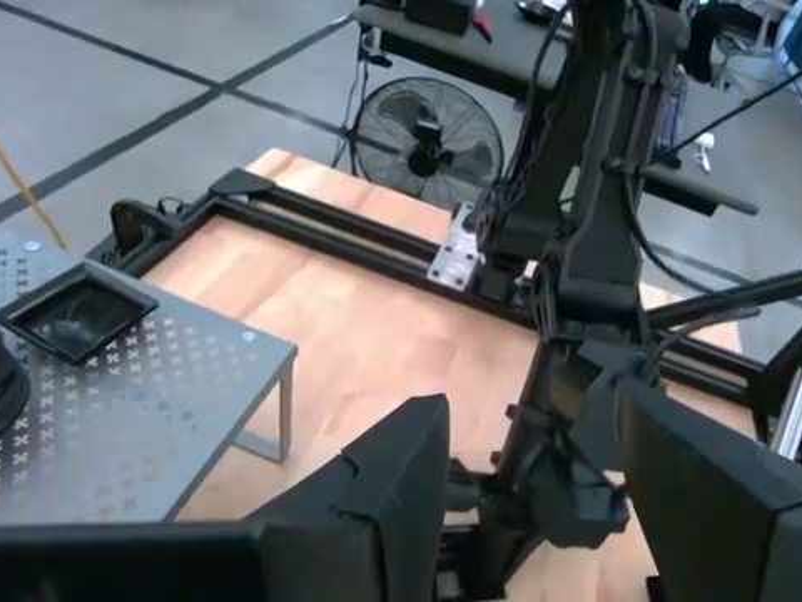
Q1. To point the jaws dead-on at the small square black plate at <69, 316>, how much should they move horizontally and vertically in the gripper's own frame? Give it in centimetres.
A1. 26.6 centimetres to the left, 6.5 centimetres down

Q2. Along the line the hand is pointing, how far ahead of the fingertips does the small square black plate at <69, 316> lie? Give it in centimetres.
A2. 21.5 centimetres

